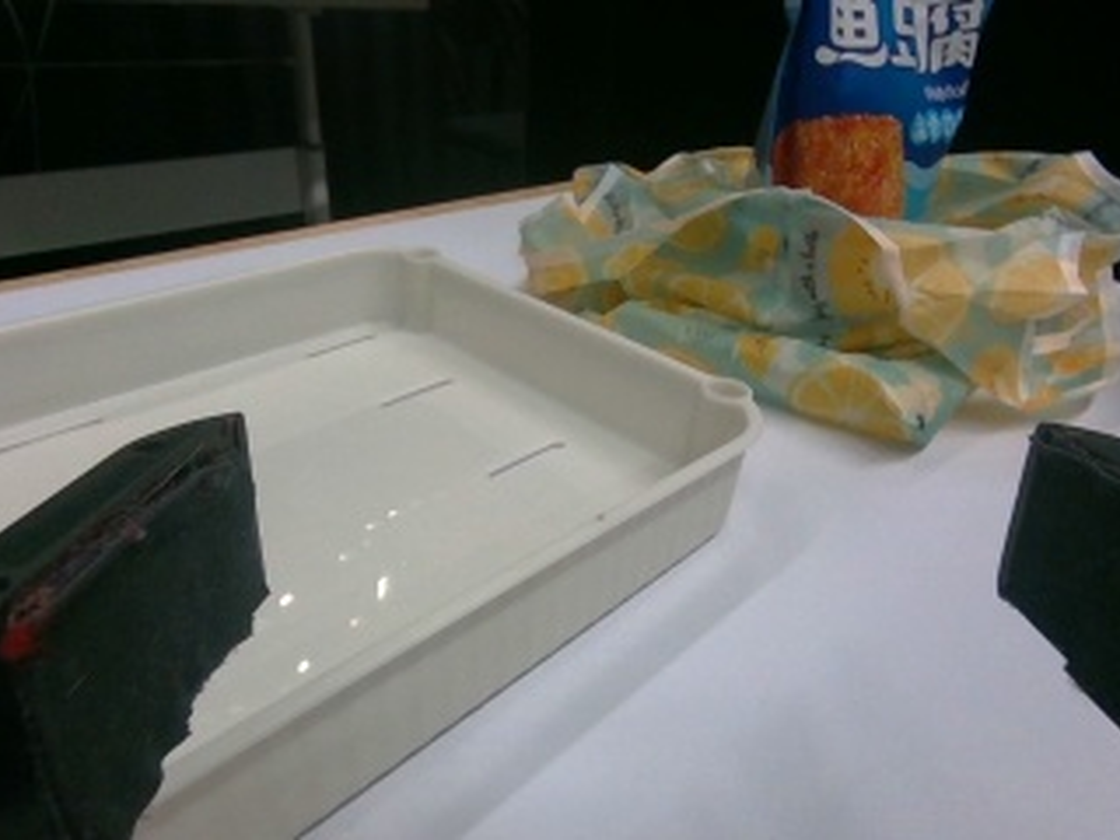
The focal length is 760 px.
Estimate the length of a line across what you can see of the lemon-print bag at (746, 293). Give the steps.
Actual span ≈ 26.1 cm
Opposite edges: (528, 289), (1109, 301)
Span in pixels = √((1109 − 528)² + (301 − 289)²) = 581 px
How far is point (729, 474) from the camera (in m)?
0.221
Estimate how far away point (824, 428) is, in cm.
30.2
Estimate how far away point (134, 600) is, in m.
0.067
